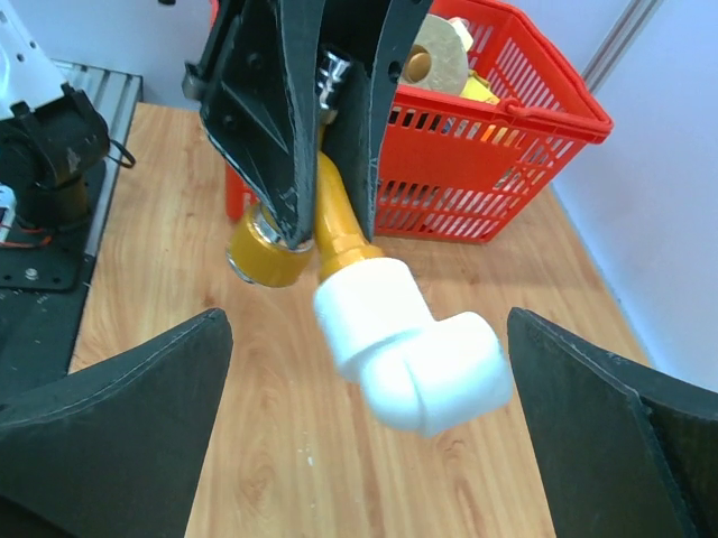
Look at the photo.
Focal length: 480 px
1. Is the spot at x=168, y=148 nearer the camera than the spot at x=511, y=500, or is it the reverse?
spot at x=511, y=500
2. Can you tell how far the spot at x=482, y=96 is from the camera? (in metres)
0.630
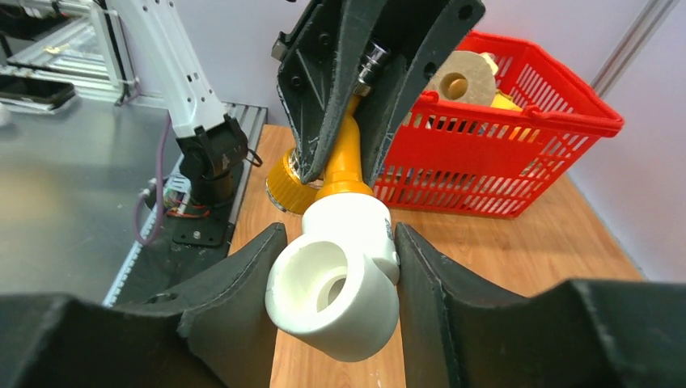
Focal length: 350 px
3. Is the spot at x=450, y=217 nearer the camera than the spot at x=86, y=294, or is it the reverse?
spot at x=86, y=294
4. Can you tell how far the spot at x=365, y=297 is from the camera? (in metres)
0.103
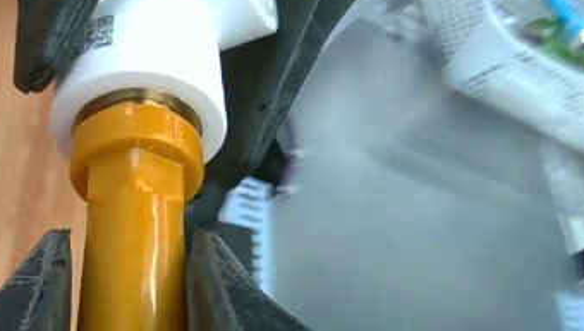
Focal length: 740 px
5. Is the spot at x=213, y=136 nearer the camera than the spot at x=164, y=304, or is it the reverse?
spot at x=164, y=304
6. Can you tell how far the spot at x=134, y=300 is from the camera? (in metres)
0.122
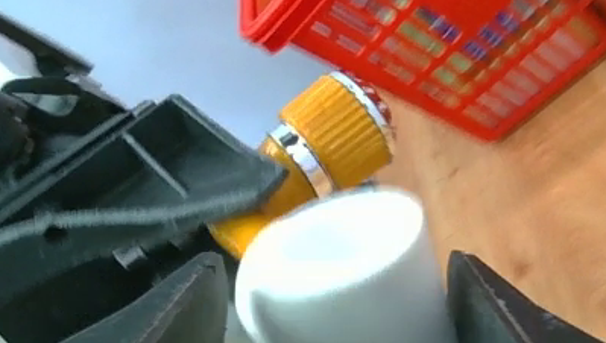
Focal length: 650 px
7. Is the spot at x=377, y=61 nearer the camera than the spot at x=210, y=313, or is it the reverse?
spot at x=210, y=313
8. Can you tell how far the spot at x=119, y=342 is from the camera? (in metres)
0.093
